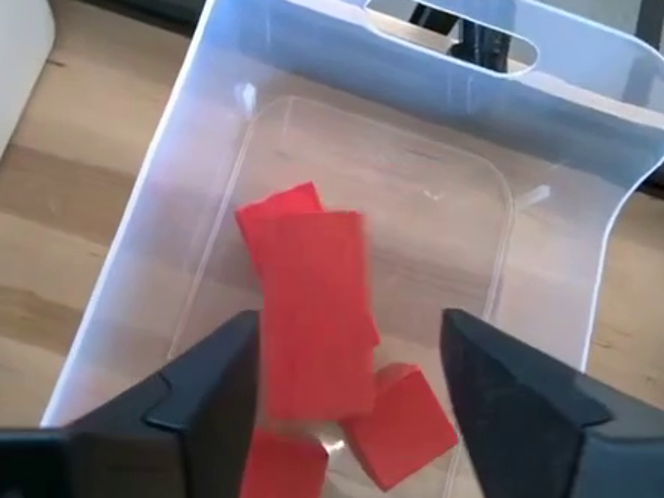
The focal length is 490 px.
Prompt: Next, the distance between the red block at (x=316, y=313) and the point at (x=468, y=367). Reply in plain English.
Response: Straight line: 2.1in.

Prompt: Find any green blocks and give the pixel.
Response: I can't tell, because I don't see any green blocks.

